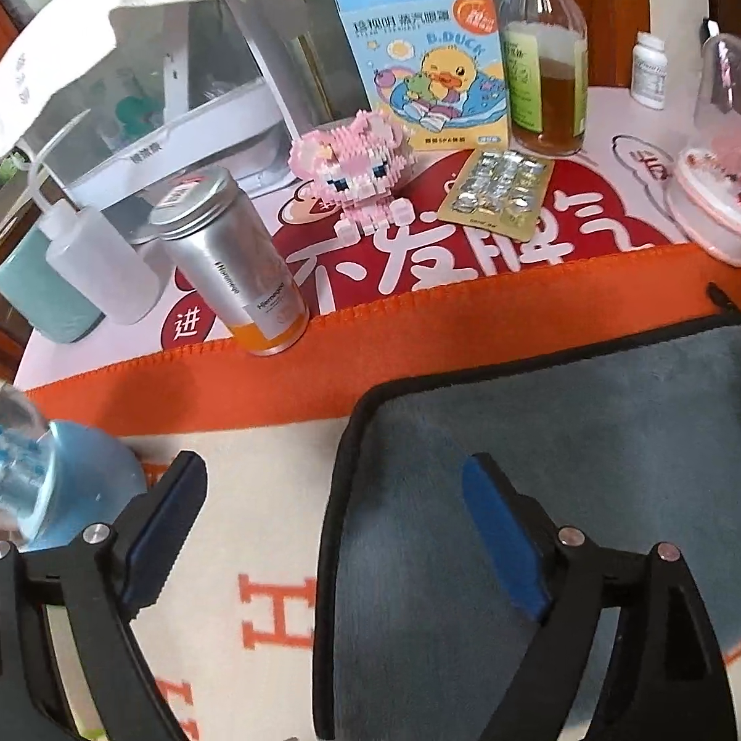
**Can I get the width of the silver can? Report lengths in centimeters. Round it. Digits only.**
5

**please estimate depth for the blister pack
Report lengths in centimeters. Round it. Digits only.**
25

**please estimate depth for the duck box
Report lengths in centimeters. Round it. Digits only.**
24

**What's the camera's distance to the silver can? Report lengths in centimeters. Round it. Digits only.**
19

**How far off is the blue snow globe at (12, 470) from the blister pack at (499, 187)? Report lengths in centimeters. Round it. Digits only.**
37

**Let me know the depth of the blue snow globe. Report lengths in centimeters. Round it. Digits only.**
14

